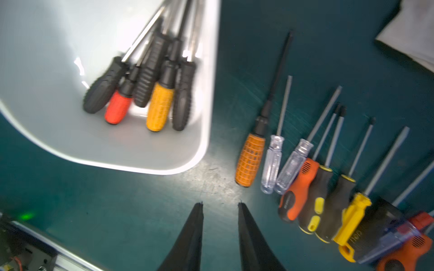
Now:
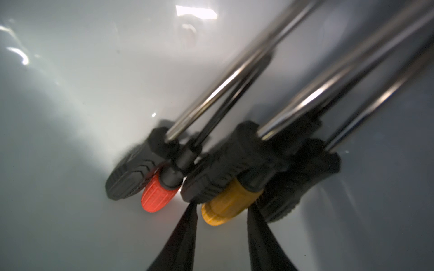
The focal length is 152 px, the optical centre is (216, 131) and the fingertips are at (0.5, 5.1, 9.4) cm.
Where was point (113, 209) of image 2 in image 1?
[87, 125]
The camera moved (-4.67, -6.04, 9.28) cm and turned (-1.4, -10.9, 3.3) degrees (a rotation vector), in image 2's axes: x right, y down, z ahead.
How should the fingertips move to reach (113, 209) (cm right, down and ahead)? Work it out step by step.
In image 1: (87, 125)
Lens distortion: small
With the camera's turn undone = (87, 125) rotated by (1.4, 10.9, -3.3) degrees = (130, 128)
Shift in y = 128 - 209 = -81 px
Pixels from centre = 128 - 131 = -3 px
Depth = (focal length * move down - pixels from centre * move ahead) / shift = (152 * (-6.04) - (-3) * 9.28) / (-81) = (-918.08 - (-27.84)) / (-81) = -890.24 / (-81) = 11.0 cm
Right of the camera ≈ -7.4 cm
Down from the camera ≈ 5.3 cm
From the fingertips = (right, down, depth) - fingertips = (-7.4, 5.3, 11.0) - (0.5, 5.1, 9.4) = (-7.9, 0.2, 1.6) cm
Would the fingertips close on that exact spot? no
